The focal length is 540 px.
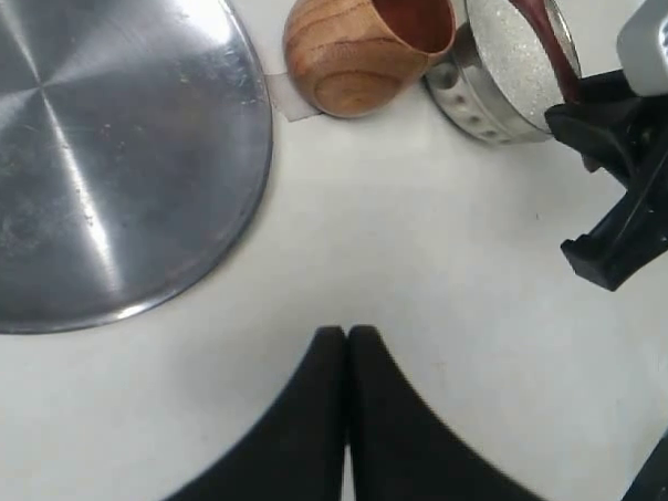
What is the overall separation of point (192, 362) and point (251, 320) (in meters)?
0.03

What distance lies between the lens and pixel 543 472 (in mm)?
373

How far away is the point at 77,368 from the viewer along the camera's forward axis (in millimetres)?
209

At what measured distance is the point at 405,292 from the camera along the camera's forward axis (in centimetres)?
32.8

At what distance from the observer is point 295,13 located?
11.22 inches

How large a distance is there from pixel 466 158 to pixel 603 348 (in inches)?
8.10

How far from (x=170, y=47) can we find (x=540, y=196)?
0.33 m

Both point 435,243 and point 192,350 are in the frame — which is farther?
point 435,243

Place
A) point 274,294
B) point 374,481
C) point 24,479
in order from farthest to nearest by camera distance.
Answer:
point 274,294, point 24,479, point 374,481

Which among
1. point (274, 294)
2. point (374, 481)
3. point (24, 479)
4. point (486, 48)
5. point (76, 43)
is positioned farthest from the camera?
point (486, 48)

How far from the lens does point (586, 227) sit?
0.49 m

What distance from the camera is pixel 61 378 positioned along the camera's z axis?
8.10 inches

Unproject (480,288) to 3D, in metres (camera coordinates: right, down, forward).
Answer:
(0.101, 0.026, 0.376)

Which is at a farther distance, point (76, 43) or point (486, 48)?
point (486, 48)

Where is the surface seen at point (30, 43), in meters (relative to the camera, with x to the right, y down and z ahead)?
(-0.123, -0.084, 0.221)

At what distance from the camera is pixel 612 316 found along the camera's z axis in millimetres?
485

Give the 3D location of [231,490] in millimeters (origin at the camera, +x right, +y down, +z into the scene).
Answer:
(-11, 27, 63)

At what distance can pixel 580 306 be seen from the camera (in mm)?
454

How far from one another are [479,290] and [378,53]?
0.605 feet

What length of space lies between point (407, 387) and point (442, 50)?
0.739 feet

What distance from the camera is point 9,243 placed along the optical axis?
0.20m

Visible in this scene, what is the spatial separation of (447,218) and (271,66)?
0.508 feet
